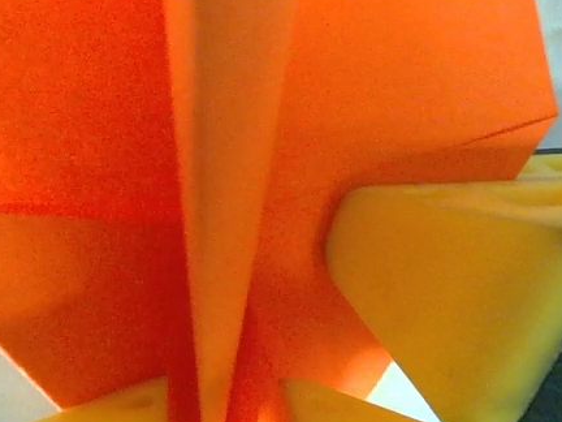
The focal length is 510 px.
**Question:** Estimate the camera's range to the paper plane at 16,68. Report lengths in cm. Roughly is fine. Digits only.
**Answer:** 7

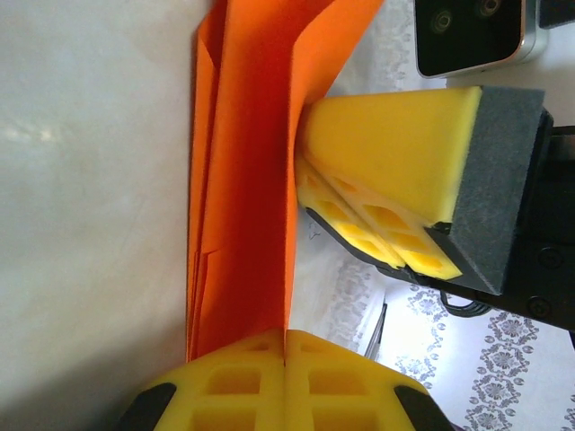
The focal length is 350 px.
**Question:** Estimate the camera's range to the surface at 511,303. Report lengths in cm. Roughly is fine. Digits only.
**Answer:** 11

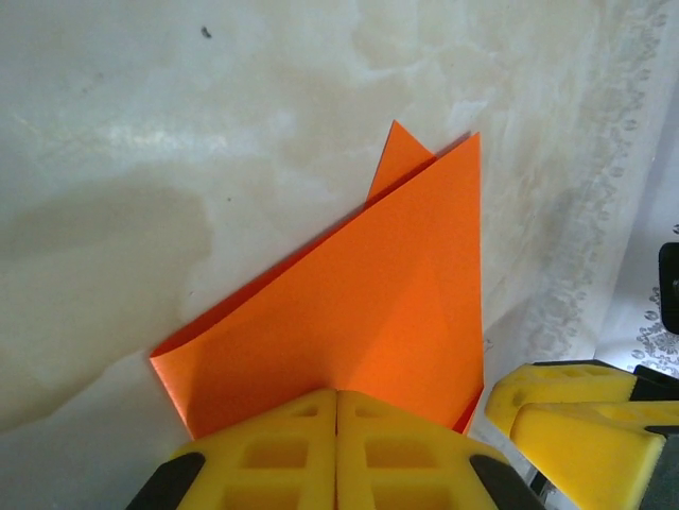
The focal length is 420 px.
**Question:** Estimate the camera's range to the surface at 68,234. Report lengths in cm. Roughly is fine. Digits only.
**Answer:** 5

